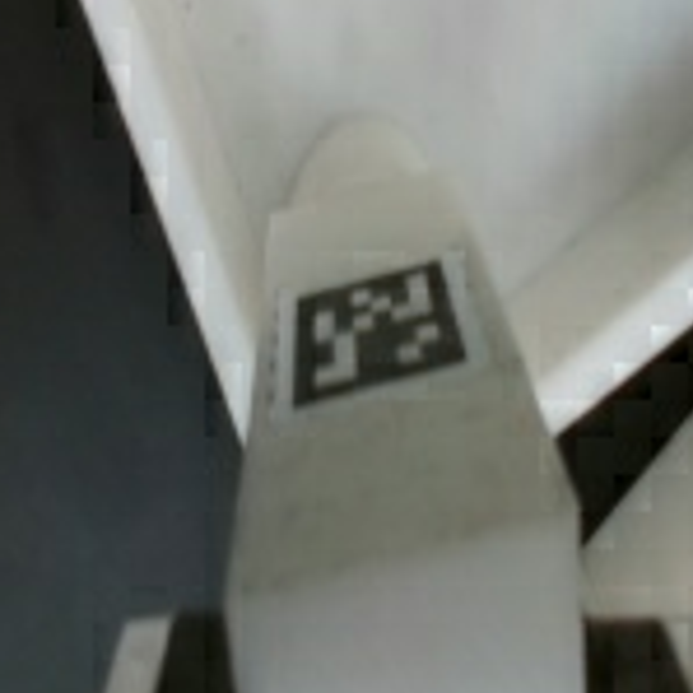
**Is pixel <523, 583> further back in the scene than pixel <76, 104>? True or false?**
false

**Checking: how far is pixel <504, 351> from my camera right now, in metres?**
about 0.083 m

**How far from the camera would you say pixel <72, 579> is, in metres?**
about 0.166 m

**So how far away from us is pixel <90, 690> in this picture, in metres?**
about 0.172 m

